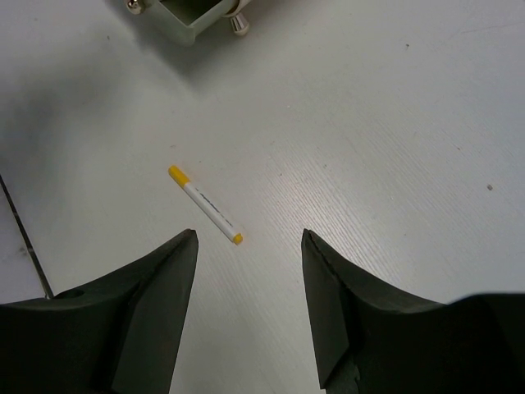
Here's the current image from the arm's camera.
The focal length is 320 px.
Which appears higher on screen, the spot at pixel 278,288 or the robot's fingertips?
The robot's fingertips.

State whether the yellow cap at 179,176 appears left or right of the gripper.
Left.

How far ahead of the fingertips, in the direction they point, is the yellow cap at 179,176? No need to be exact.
Approximately 0.18 meters.

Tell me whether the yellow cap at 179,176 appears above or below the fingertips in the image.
Above.

